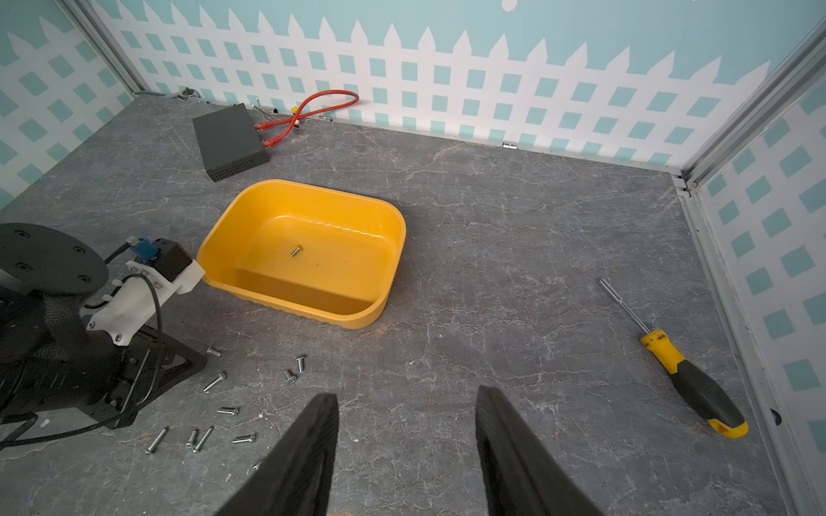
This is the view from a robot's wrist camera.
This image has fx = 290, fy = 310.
**Question:** The screwdriver seen at 701,391: left or right of the hand?
A: left B: right
**Answer:** B

**Question:** Aligning with the screw seen at 150,450. Lateral correction? Vertical correction?
A: 270 millimetres to the left, 224 millimetres up B: 270 millimetres to the right, 224 millimetres up C: 270 millimetres to the left, 224 millimetres down D: 270 millimetres to the right, 224 millimetres down
**Answer:** C

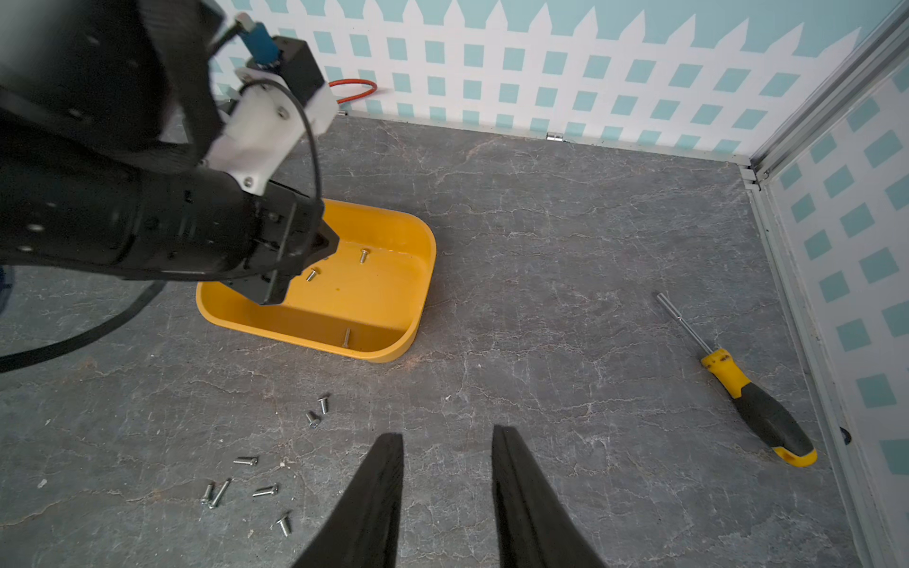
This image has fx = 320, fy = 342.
**Question:** The yellow-handled screwdriver seen at 768,419: left or right of the hand?
A: left B: right
**Answer:** B

